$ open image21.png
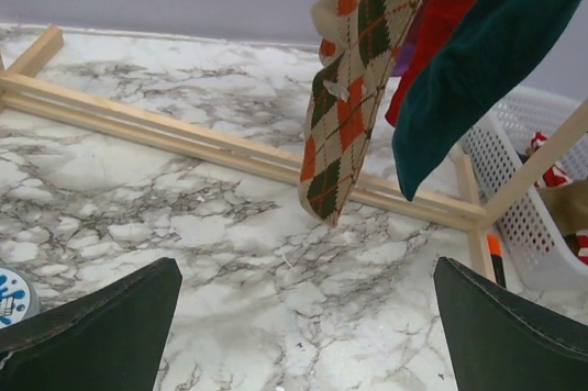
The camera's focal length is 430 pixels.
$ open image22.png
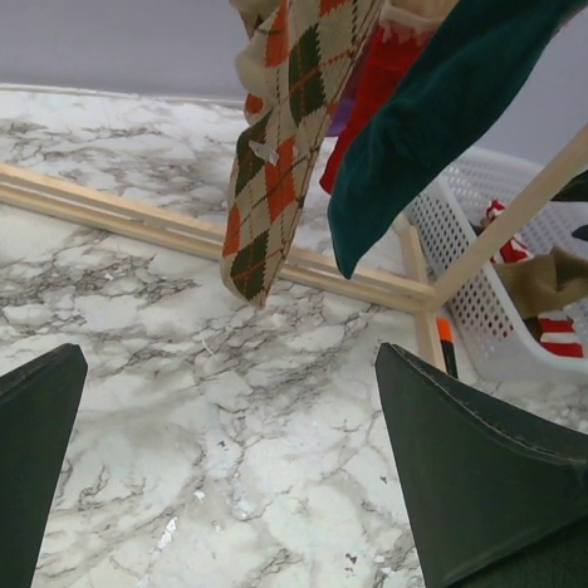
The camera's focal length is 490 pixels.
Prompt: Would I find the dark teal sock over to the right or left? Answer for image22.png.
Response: right

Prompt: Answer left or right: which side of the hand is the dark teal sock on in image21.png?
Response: right

